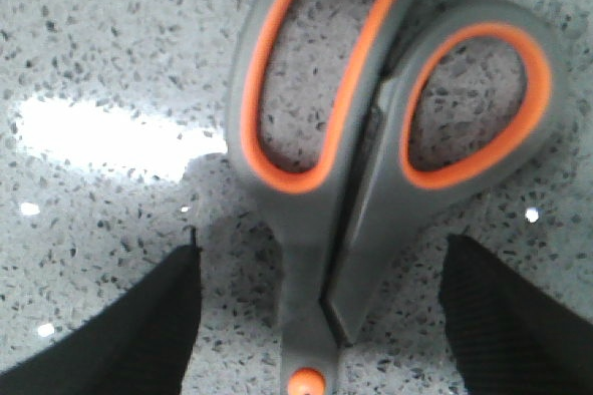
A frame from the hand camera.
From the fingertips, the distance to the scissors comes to 9 mm.
